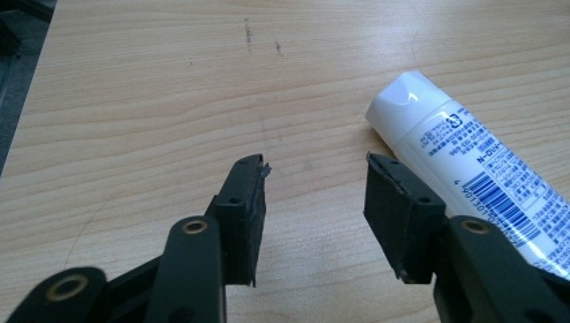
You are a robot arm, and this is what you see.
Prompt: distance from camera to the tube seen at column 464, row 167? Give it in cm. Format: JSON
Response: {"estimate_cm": 12.9}

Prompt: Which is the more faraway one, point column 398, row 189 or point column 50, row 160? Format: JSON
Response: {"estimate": "point column 50, row 160"}

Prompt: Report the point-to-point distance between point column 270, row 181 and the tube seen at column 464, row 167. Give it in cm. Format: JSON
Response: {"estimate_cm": 9.4}

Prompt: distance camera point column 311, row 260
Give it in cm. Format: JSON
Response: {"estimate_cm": 14.0}

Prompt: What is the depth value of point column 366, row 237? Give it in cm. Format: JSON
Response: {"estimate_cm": 14.6}

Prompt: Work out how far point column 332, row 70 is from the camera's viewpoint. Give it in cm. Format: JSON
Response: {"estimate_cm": 20.5}

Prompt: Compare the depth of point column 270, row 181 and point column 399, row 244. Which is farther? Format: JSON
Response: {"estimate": "point column 270, row 181"}

